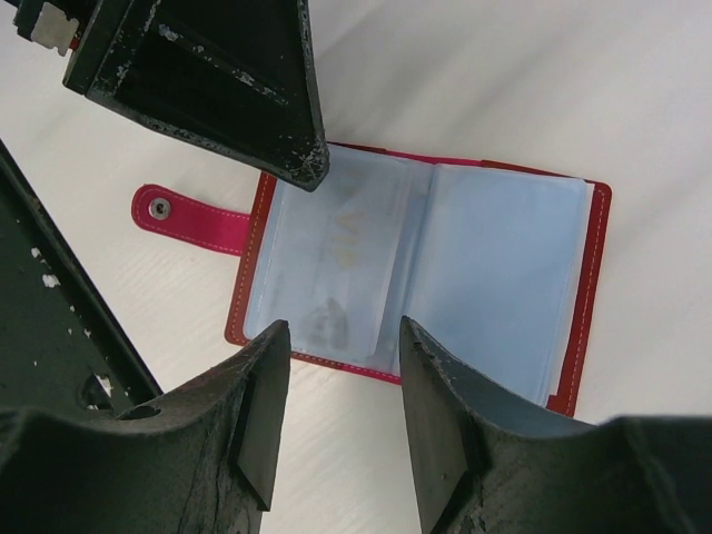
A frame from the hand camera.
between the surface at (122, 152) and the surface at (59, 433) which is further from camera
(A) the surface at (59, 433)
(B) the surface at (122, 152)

(B)

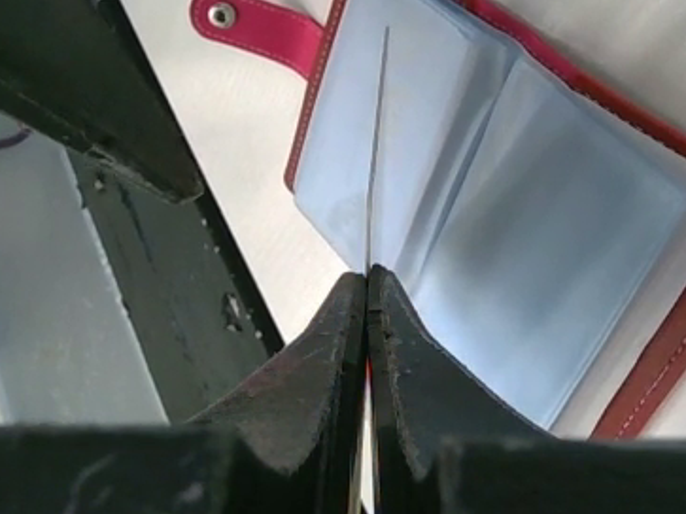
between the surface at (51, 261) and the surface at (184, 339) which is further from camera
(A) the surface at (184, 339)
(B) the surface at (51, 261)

(B)

